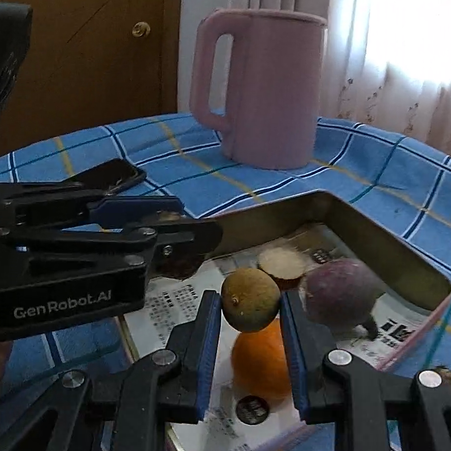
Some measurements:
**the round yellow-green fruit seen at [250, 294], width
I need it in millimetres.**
22

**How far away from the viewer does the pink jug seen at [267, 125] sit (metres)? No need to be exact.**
0.38

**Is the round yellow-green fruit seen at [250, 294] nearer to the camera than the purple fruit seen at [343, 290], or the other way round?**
round yellow-green fruit

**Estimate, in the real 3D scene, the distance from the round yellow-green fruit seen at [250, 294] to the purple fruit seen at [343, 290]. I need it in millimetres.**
80

